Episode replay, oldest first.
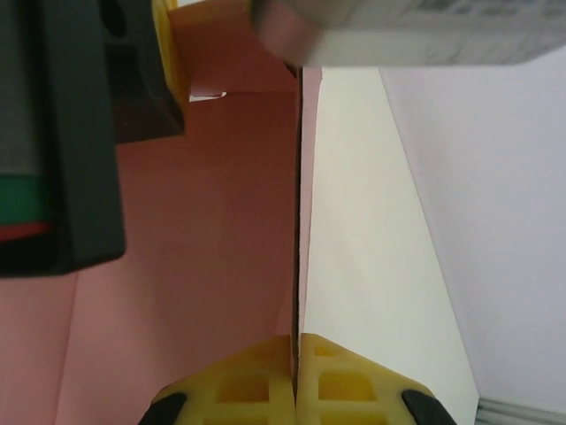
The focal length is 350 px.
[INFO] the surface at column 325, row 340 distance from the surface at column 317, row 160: 225 millimeters
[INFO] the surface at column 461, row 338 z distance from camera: 513 millimeters
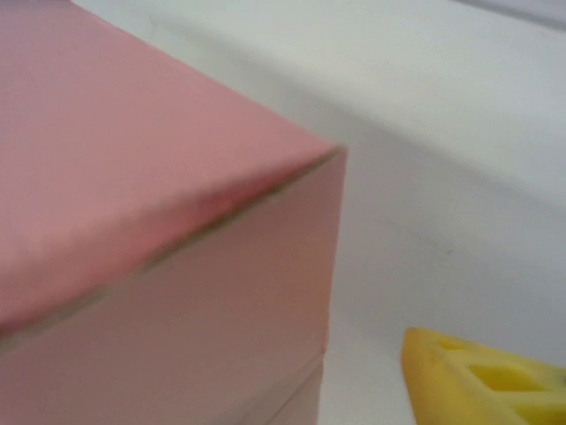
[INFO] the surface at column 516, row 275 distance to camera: 231 millimeters
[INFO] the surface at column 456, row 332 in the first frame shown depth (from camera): 504 millimeters
